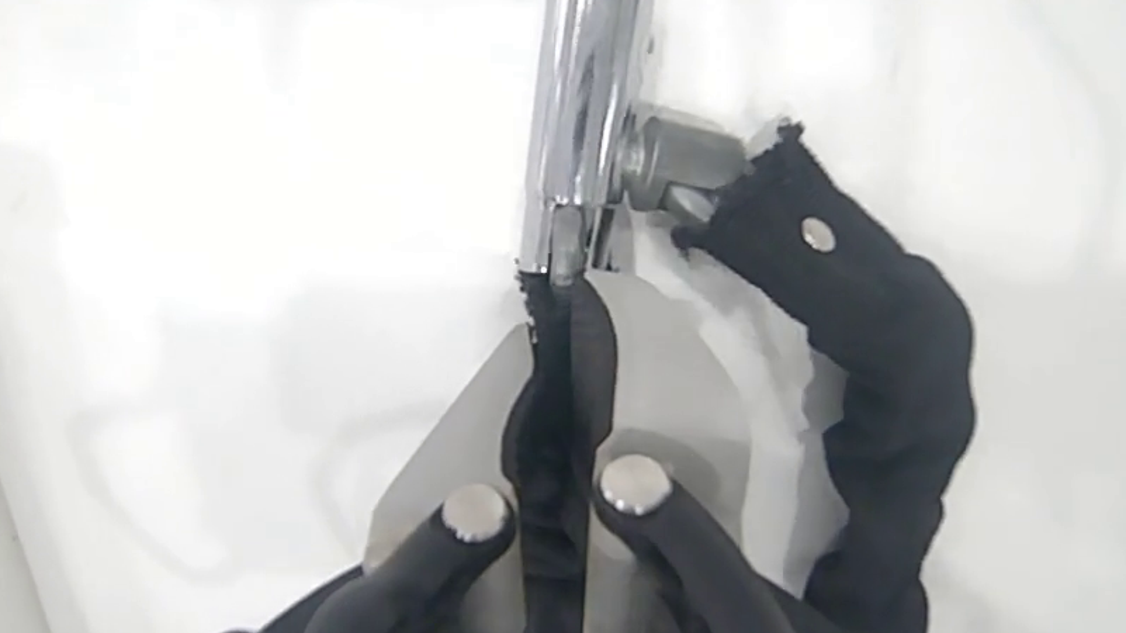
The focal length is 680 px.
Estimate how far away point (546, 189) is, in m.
0.117
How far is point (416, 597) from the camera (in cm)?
7.4
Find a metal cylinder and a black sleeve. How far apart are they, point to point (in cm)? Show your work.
Metal cylinder: pixel (598, 26), depth ≈ 10.8 cm
Black sleeve: pixel (879, 310), depth ≈ 11.8 cm
Difference across the image ≈ 6.7 cm
Depth difference = 11.8 − 10.8 = 1.0 cm
Total distance = √(difference across the image² + depth difference²) = √(6.7² + 1.0²) = 6.8 cm
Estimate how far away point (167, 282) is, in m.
0.148
